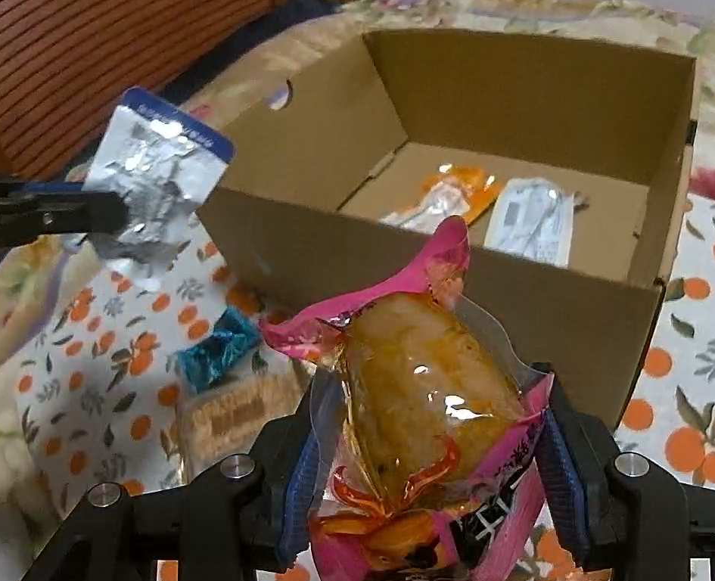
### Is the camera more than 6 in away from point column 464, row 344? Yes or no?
No

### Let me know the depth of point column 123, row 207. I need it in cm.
I'd estimate 19.6 cm.

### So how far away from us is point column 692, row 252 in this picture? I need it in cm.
I'd say 27.6 cm.

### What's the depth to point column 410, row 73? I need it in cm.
It's about 40.7 cm away.

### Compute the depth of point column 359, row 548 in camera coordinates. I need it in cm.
It's 8.6 cm away.

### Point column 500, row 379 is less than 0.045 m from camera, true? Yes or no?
No

